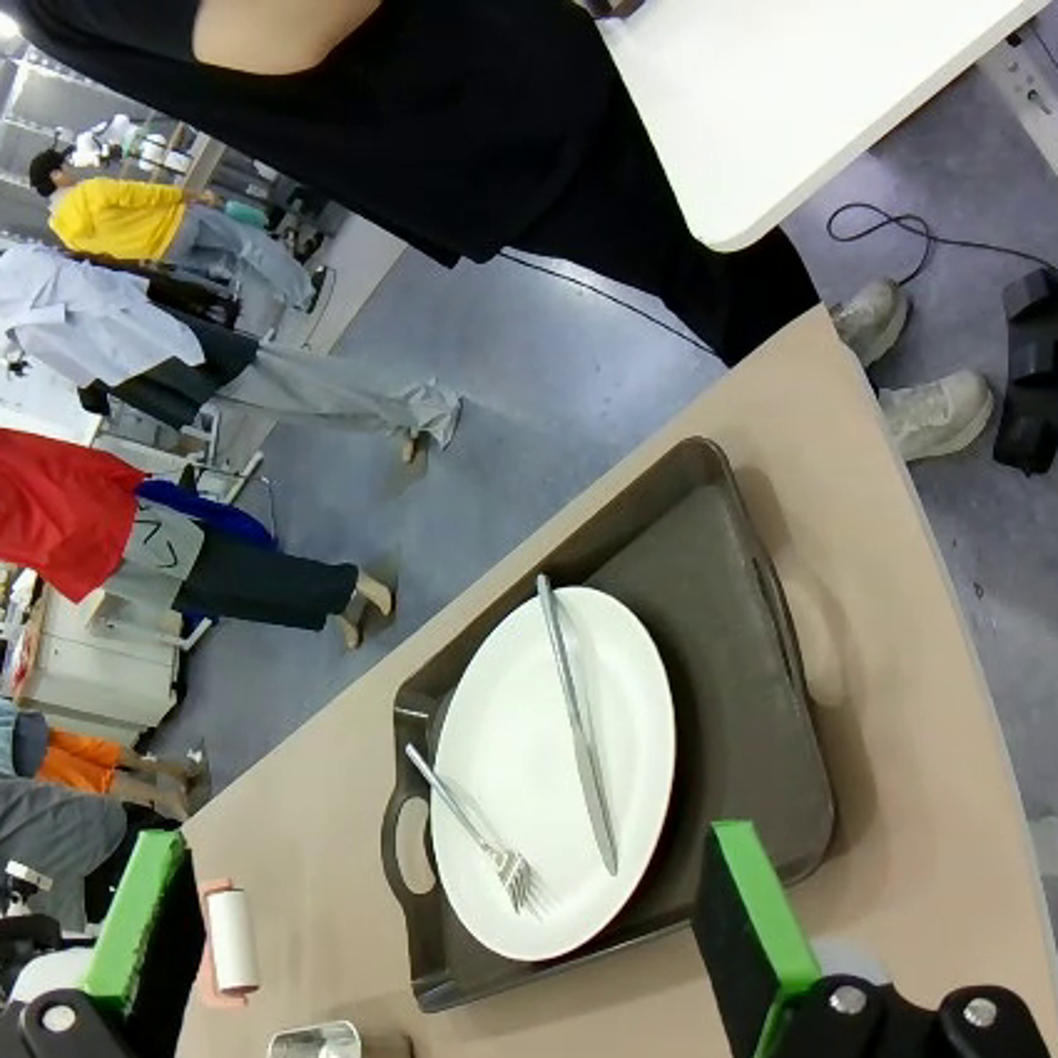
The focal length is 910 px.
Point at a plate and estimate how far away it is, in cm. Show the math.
Pixel: (556, 748)
Opposite edges: (537, 959), (570, 592)
Size in pixels = sqrt((570 - 537)^2 + (959 - 592)^2) = 368 px
Actual size: about 25.2 cm
Depth = focal length * actual size / size in pixels = 910 * 25.2 / 368 = 62.3 cm
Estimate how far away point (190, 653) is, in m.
4.61
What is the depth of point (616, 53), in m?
0.84
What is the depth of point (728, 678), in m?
0.52
